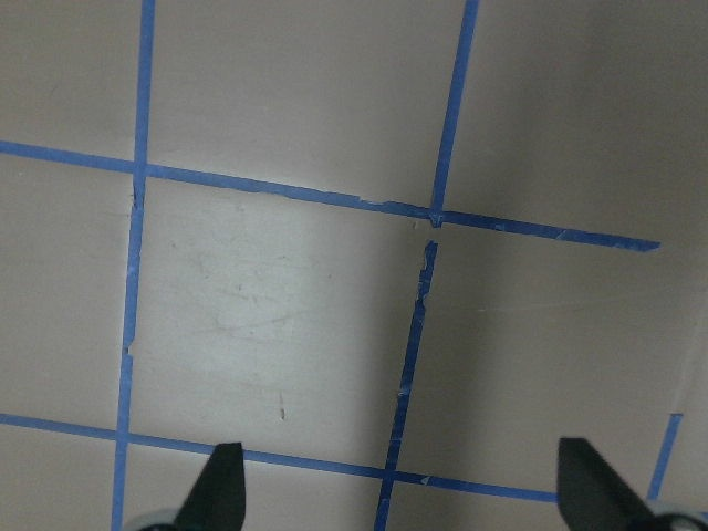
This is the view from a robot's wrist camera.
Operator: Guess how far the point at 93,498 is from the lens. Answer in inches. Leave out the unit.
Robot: 18.5
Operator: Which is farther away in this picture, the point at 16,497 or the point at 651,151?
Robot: point at 16,497
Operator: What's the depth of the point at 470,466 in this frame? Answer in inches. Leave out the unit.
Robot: 18.2
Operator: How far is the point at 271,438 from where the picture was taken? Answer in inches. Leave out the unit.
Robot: 18.0
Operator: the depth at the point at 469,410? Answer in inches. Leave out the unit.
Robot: 17.8
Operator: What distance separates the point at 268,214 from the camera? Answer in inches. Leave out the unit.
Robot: 16.3
